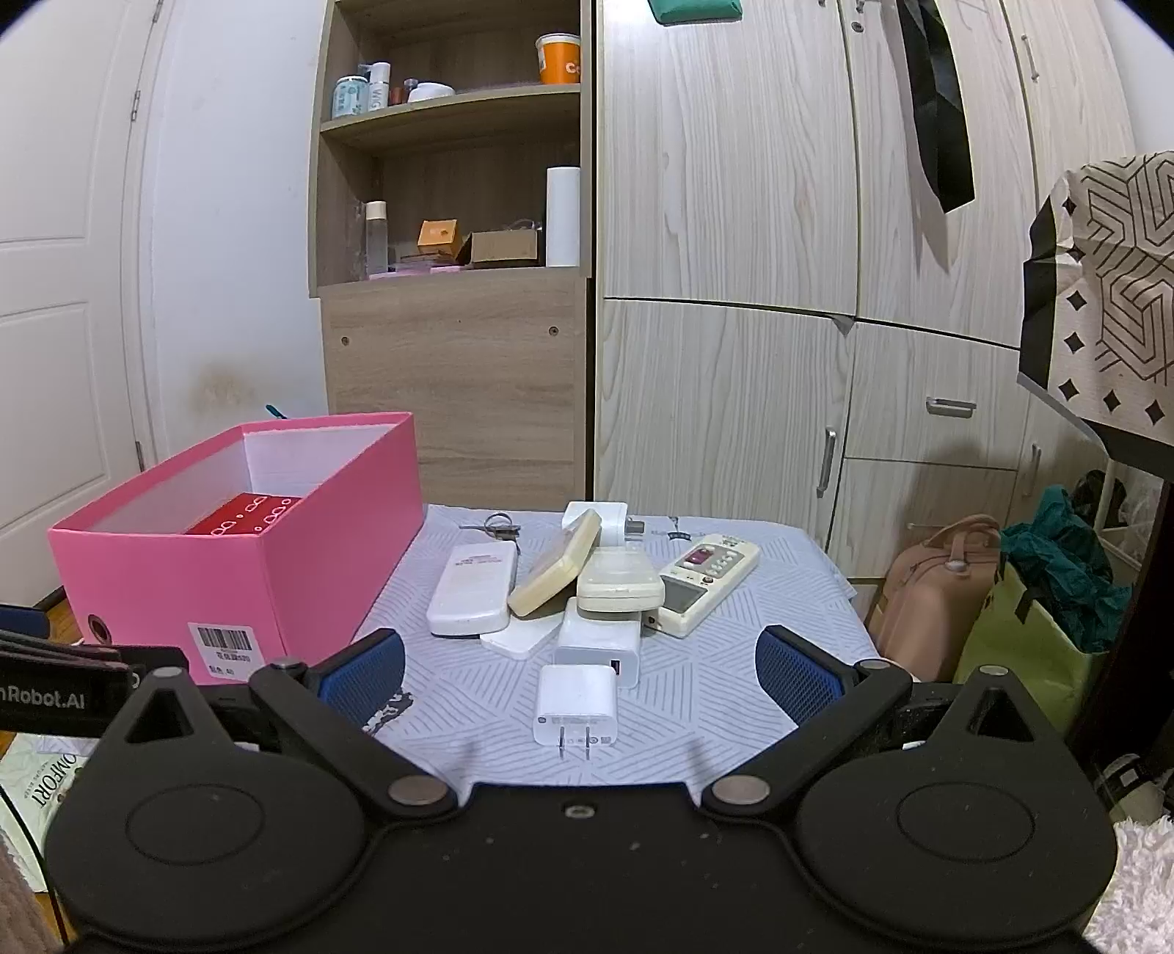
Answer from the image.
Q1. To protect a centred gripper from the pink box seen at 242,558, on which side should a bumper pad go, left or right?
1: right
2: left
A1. 2

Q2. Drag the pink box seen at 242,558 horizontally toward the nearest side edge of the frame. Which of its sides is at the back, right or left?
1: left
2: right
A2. 2

